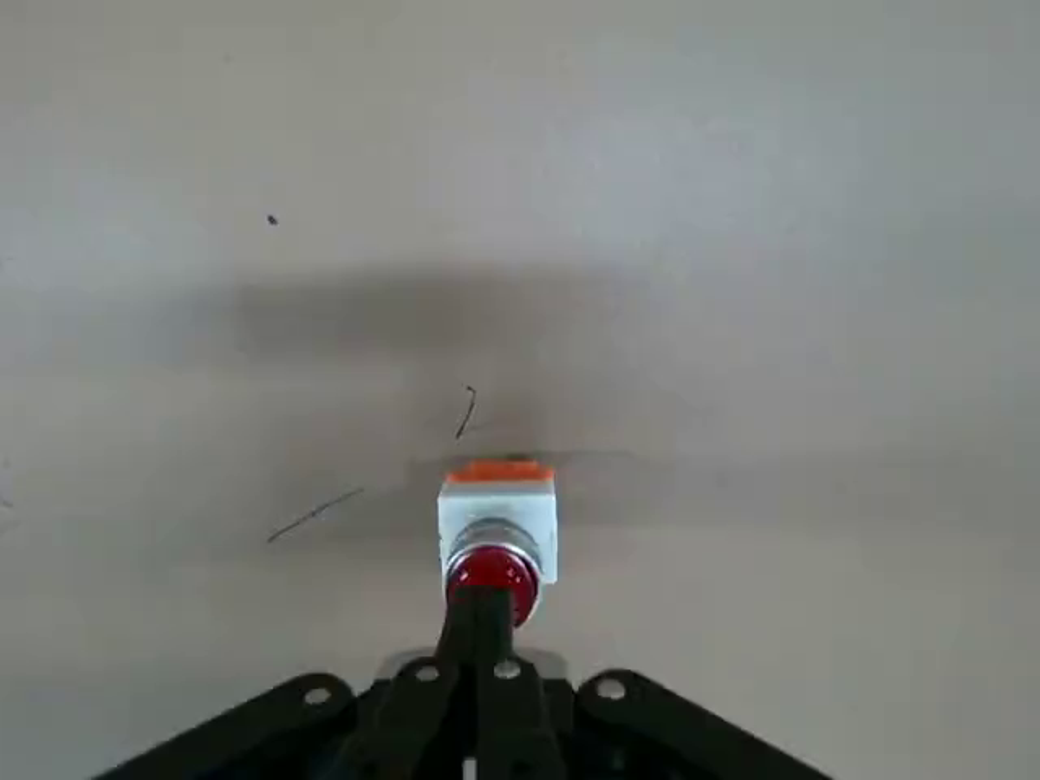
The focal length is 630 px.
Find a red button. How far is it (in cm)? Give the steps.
Pixel: (496, 567)
Opposite edges: (456, 564), (534, 597)
Size in the image = sqrt((534 - 456)^2 + (597 - 564)^2) = 85 px
Physical size ≈ 2.3 cm
Depth = focal length * physical size / size in the image = 630 * 2.3 / 85 = 17.0 cm
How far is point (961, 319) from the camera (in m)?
0.226
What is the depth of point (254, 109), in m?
0.218
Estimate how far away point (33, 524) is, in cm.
25.2
